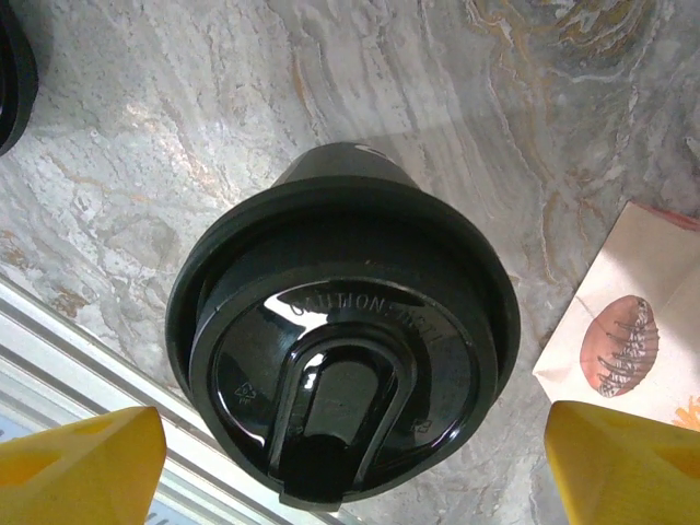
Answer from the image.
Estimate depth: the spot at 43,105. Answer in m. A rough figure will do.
0.18 m
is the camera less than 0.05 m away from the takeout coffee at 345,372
no
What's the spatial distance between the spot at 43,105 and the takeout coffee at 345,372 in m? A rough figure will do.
0.18 m
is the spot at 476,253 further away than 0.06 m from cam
yes
